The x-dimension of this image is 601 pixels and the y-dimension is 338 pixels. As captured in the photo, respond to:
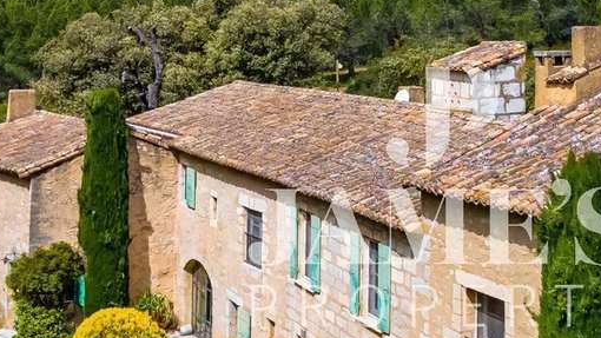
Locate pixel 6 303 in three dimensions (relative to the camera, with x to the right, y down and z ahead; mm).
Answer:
(-7329, 3416, 25282)

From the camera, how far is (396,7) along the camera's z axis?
50.8m

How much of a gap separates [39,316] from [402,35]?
32.4 meters

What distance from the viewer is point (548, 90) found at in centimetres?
1373

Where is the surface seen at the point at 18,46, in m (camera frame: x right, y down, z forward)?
(-14.57, -6.39, 52.83)

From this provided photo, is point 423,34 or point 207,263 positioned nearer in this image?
point 207,263

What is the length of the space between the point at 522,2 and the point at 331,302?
91.9 ft

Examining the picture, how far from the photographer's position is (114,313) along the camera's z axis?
1790 centimetres

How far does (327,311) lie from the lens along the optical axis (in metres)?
16.2

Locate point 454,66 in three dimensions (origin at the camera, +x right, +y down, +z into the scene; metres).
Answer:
(2.50, -1.67, 15.31)

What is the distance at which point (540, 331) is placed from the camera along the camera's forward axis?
9.39 meters

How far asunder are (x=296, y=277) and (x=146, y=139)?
761cm

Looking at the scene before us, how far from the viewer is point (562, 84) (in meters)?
13.4

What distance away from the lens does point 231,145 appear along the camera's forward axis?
20764mm

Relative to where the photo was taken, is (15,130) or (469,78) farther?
(15,130)

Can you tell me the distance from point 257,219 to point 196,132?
445cm

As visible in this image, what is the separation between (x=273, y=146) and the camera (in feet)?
64.3

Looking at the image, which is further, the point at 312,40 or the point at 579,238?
the point at 312,40

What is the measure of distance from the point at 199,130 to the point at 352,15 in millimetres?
29593

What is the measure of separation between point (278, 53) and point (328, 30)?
284 cm

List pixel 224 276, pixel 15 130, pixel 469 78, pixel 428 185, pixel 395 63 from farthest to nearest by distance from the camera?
1. pixel 395 63
2. pixel 15 130
3. pixel 224 276
4. pixel 469 78
5. pixel 428 185

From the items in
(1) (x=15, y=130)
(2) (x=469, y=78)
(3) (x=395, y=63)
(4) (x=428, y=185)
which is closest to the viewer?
(4) (x=428, y=185)

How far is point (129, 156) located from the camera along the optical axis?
2348 centimetres
